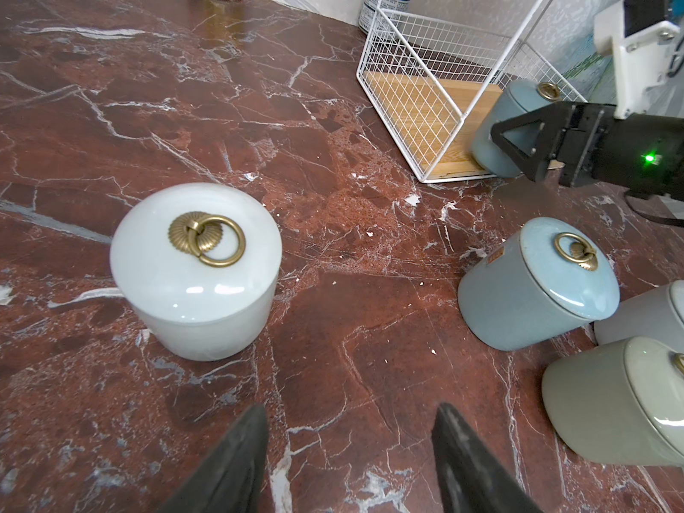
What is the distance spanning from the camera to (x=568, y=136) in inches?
9.97

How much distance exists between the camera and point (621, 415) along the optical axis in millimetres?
184

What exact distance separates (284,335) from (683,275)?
592mm

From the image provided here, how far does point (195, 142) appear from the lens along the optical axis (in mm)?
272

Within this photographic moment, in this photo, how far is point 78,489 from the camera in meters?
0.14

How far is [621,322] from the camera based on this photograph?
274 millimetres

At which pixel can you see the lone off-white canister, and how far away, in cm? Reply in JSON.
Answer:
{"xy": [196, 271], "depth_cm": 12.5}

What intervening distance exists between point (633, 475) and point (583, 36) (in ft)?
2.56

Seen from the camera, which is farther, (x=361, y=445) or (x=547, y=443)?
(x=547, y=443)

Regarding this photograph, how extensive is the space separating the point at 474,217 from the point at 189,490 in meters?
0.35

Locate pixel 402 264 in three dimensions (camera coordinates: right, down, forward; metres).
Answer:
(0.058, 0.007, 0.272)

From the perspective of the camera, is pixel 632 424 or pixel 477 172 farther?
pixel 477 172

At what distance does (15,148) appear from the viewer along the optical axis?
0.22m

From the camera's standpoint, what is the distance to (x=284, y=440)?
0.18 meters

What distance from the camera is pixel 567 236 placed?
0.20 metres

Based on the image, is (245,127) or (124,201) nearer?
(124,201)

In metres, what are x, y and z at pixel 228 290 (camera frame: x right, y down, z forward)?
(-0.051, 0.014, 0.130)

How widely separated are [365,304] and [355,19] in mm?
506
